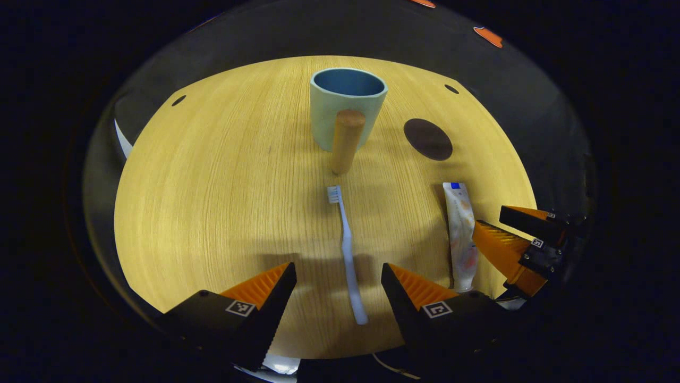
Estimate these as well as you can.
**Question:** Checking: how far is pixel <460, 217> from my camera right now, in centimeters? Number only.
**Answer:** 18

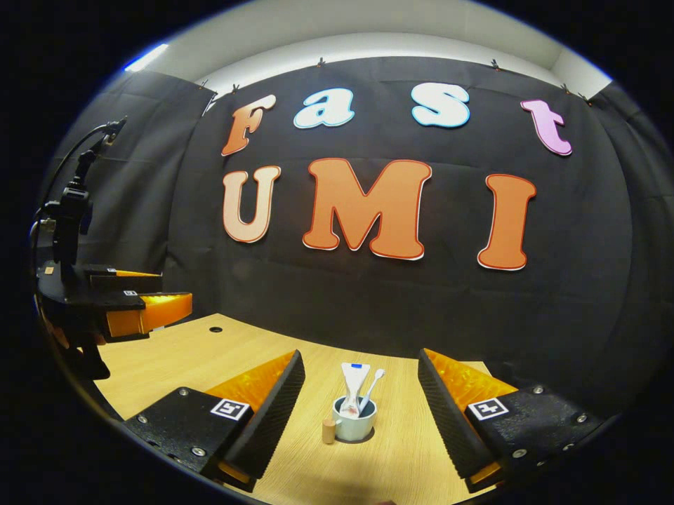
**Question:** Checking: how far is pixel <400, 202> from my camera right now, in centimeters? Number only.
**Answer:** 57

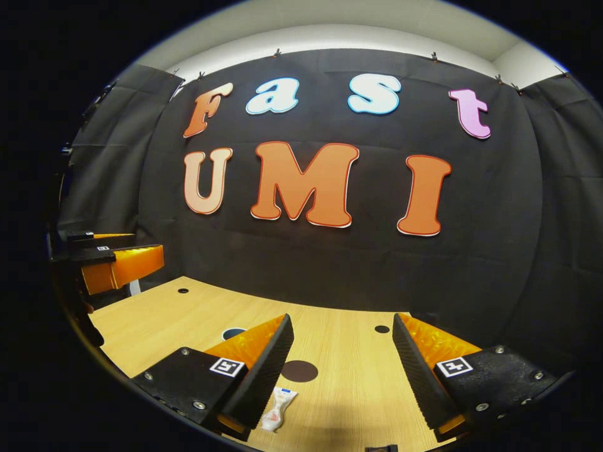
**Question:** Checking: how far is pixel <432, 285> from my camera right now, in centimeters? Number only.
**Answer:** 57

